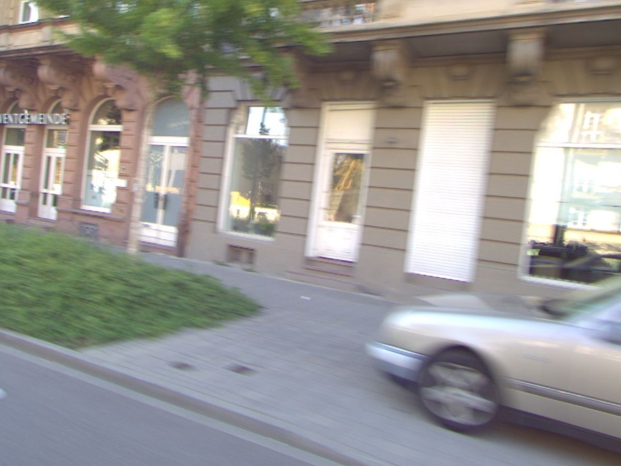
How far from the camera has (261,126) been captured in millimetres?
14350

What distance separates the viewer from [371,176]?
10684 millimetres

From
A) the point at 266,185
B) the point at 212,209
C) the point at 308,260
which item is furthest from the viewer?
the point at 266,185

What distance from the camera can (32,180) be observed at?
1549 cm

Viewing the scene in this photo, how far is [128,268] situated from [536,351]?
462cm

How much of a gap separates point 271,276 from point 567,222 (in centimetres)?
565

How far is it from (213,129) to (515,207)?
695 cm

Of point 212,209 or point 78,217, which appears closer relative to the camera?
point 212,209

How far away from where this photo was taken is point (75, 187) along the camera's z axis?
576 inches

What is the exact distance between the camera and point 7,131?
55.1 ft

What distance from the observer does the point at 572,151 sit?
31.6 feet

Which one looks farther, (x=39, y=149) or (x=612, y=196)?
(x=39, y=149)

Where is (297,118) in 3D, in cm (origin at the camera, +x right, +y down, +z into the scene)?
(-31, -246, 1146)

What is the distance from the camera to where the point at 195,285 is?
6.81 meters

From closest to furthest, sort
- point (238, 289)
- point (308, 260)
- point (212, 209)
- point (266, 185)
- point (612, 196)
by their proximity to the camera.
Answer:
point (238, 289), point (612, 196), point (308, 260), point (212, 209), point (266, 185)

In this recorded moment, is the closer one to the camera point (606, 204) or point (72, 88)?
point (606, 204)

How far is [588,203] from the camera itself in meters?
9.50

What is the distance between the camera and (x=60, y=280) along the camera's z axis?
18.8 ft

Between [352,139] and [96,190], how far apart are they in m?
8.25

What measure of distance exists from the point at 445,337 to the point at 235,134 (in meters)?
9.33

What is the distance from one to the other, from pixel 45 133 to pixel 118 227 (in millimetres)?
4831

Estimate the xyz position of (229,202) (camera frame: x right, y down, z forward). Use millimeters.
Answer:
(-2065, -746, 12765)

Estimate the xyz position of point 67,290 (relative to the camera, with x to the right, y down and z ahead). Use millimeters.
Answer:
(-2765, 632, 5517)
